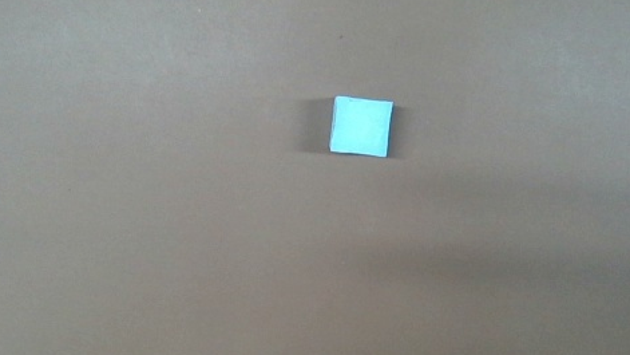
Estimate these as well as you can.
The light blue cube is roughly 5.9 centimetres across.
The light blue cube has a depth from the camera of 56.2 centimetres.
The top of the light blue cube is 6.3 centimetres above the work surface.
